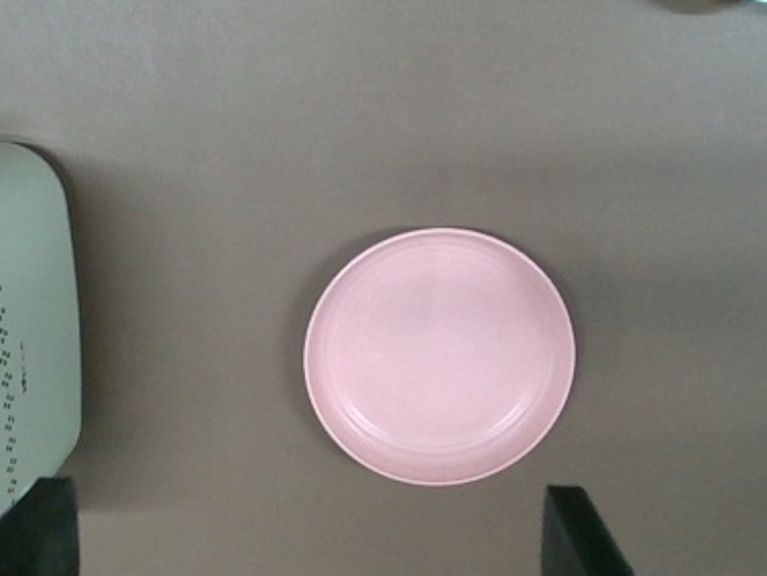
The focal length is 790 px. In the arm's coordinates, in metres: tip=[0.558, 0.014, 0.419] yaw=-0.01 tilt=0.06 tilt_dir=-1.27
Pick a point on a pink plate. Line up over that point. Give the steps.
Pink plate: at (440, 336)
Where the gripper would land: (337, 227)
Gap right in the image: about 0.077 m
Gap up in the image: about -0.085 m
Image right, in the arm's axes = (cos(yaw), sin(yaw)) = (cos(-0.01), sin(-0.01)) = (1.000, -0.010)
Image up, in the arm's axes = (-sin(yaw), cos(yaw)) = (0.010, 1.000)
Move = gap right * image right + gap up * image up = 0.077 * (1.000, -0.010) + (-0.085) * (0.010, 1.000) = (0.076, -0.086) m
Target = tip + move = (0.558, 0.014) + (0.076, -0.086) = (0.634, -0.072) m
Length of the move = sqrt(0.076^2 + (-0.086)^2) = 0.115 m
Lined up before the move (within 0.02 m)? 0.115 >= 0.02, so no
